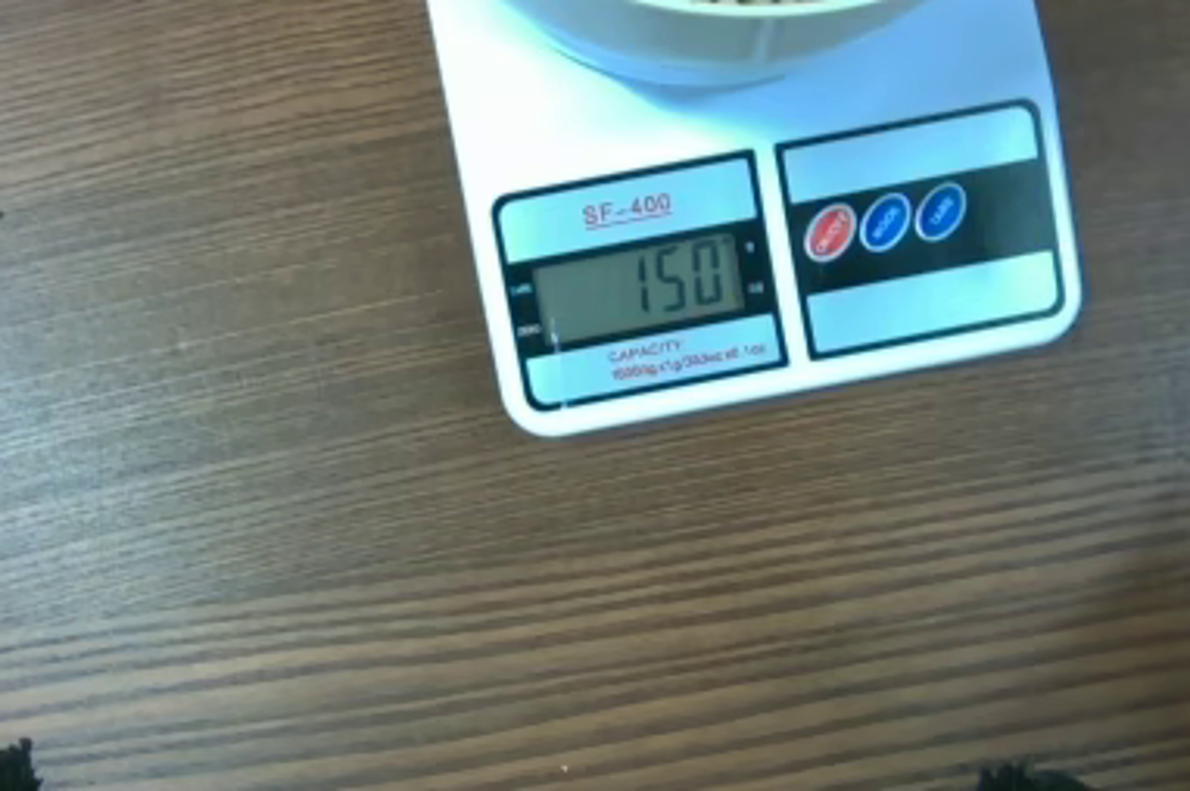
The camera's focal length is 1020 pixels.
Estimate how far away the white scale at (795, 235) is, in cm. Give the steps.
Physical span: about 15.1 cm
Edge pixels: (463, 183), (1048, 74)
Apparent span = sqrt((1048 - 463)^2 + (183 - 74)^2) = 595 px
Depth = focal length * physical span / apparent span = 1020 * 15.1 / 595 = 25.9 cm
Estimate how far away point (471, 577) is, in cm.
27.4
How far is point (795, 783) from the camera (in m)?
0.271
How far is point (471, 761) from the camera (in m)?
0.272
